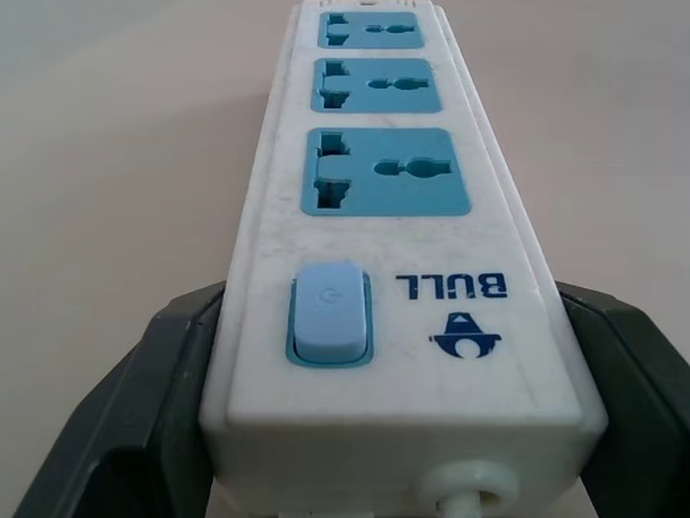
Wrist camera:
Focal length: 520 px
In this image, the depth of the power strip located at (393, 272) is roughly 3 inches.
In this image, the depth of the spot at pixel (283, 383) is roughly 3 inches.
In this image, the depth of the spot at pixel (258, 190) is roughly 4 inches.
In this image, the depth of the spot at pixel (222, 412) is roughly 3 inches.
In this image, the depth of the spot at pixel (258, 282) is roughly 3 inches.
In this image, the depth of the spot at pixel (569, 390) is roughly 3 inches.
